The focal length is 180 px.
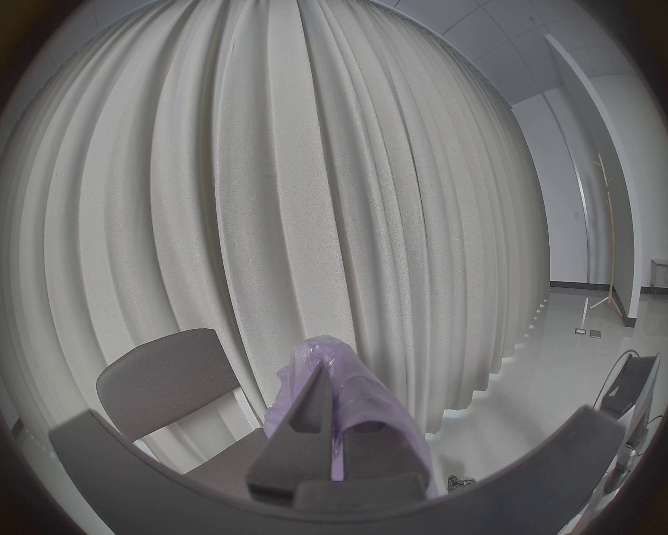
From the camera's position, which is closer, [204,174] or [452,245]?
[204,174]

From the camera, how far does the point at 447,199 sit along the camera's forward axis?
563 mm

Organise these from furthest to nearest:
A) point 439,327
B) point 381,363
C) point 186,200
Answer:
1. point 439,327
2. point 381,363
3. point 186,200

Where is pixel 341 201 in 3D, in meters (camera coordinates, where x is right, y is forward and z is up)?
(0.022, 0.474, 0.184)

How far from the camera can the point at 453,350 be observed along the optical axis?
0.653 m

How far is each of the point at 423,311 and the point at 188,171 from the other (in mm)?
747

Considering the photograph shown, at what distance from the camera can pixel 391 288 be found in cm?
42.5

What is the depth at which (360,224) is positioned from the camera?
45.8 centimetres

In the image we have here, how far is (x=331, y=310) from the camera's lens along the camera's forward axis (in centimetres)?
41.4

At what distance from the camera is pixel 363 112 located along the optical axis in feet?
1.312

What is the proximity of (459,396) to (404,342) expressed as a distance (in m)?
0.680

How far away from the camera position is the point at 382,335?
451 mm

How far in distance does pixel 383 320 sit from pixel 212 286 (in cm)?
42.6

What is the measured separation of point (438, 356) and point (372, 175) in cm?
66.4

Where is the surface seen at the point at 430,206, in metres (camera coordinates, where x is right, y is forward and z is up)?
(0.322, 0.535, 0.206)

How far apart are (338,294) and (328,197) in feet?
0.701

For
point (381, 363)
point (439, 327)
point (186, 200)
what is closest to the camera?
point (186, 200)

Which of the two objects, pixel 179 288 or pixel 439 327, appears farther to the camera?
pixel 439 327

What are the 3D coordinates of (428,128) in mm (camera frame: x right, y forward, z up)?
(367, 532, 538)

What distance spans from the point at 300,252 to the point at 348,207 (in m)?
0.179

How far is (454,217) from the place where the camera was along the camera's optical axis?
0.582m

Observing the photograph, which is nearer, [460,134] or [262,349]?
[262,349]

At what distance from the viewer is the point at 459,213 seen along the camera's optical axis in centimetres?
58.5
